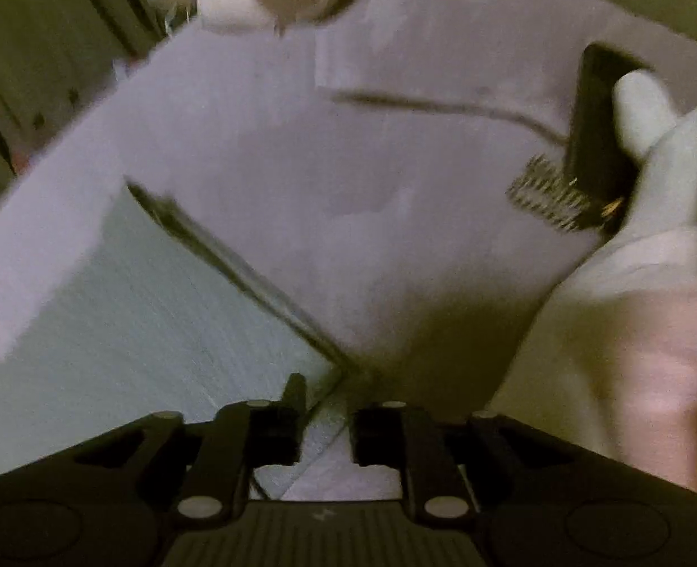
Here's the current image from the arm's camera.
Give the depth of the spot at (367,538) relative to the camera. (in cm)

Approx. 5.0 cm

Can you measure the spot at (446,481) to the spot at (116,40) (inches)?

Approx. 54.0 in

